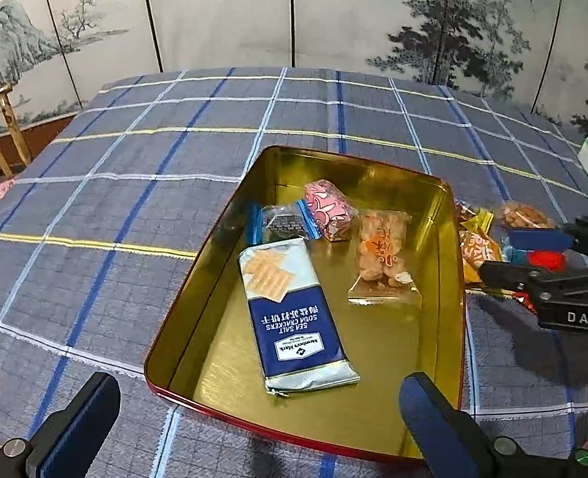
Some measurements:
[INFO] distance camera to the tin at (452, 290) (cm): 21.9
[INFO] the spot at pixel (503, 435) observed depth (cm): 17.5
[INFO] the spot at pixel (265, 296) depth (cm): 23.0
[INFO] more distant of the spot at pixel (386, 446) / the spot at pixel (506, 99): spot at pixel (506, 99)
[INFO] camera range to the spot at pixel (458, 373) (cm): 16.2
